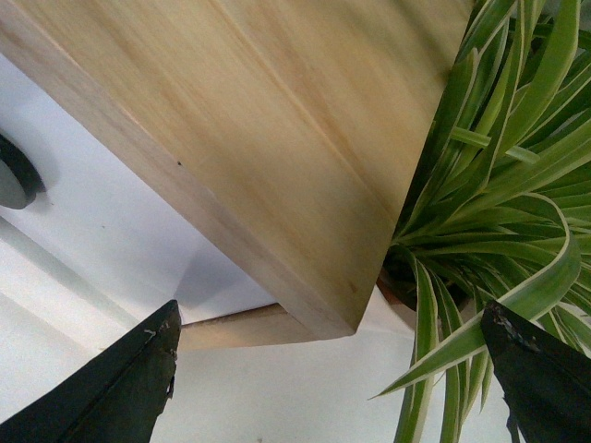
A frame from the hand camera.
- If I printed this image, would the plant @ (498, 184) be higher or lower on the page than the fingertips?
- higher
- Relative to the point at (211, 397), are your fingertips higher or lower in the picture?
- higher
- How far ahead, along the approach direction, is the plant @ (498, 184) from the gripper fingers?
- 3.8 inches
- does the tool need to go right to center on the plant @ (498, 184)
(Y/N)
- Y
